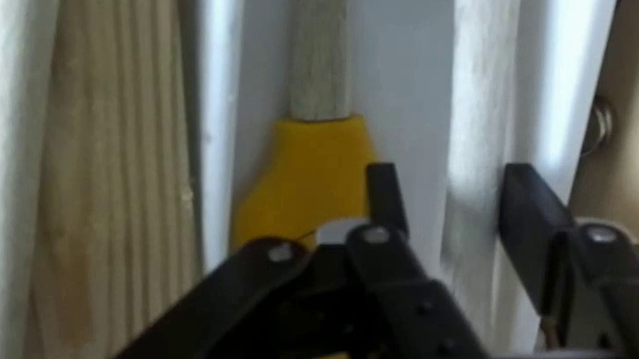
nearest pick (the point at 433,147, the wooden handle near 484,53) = the wooden handle near 484,53
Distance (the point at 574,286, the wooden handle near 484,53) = 7 centimetres
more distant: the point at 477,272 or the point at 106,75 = the point at 477,272
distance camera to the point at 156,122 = 14 centimetres
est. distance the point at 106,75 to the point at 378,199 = 6 centimetres
